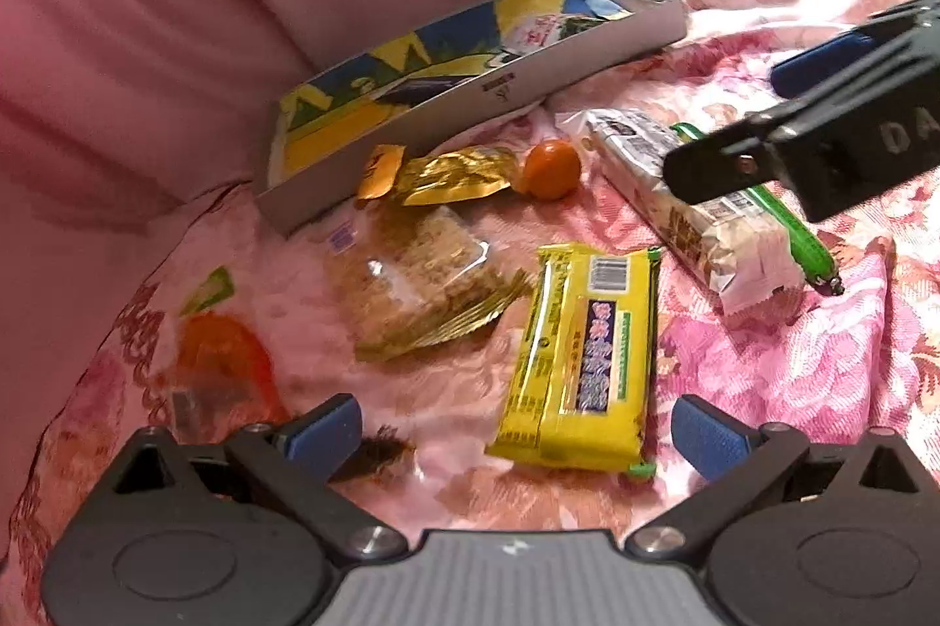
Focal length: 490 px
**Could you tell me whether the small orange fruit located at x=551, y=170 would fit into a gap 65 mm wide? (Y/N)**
Y

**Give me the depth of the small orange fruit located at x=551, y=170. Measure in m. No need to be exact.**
Estimated at 0.26 m.

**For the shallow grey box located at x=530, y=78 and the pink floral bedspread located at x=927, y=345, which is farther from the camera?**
The shallow grey box, I'd say.

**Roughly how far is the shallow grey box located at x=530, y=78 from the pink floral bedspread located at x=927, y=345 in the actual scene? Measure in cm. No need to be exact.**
Approximately 28 cm.

